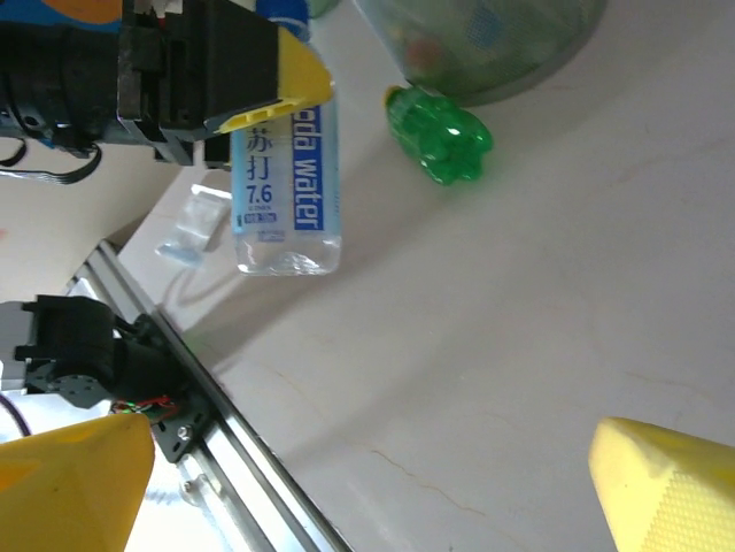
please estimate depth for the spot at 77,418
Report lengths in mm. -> 564 millimeters.
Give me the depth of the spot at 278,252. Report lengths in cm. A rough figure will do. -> 24 centimeters.
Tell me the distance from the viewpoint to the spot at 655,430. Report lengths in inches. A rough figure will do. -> 3 inches.
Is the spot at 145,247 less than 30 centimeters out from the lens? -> No.
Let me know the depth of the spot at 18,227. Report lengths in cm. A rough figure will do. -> 62 centimeters.
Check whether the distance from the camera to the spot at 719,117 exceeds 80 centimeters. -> No.
